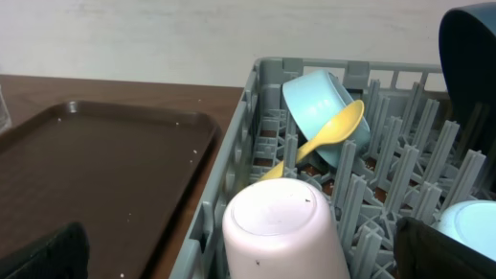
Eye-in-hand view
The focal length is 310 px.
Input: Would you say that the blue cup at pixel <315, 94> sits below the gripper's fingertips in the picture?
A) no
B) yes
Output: A
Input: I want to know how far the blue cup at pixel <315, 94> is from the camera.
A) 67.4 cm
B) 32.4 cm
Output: B
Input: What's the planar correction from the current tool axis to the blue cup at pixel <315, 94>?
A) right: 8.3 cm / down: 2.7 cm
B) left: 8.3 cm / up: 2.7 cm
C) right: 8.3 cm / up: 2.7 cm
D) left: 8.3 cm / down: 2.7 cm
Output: A
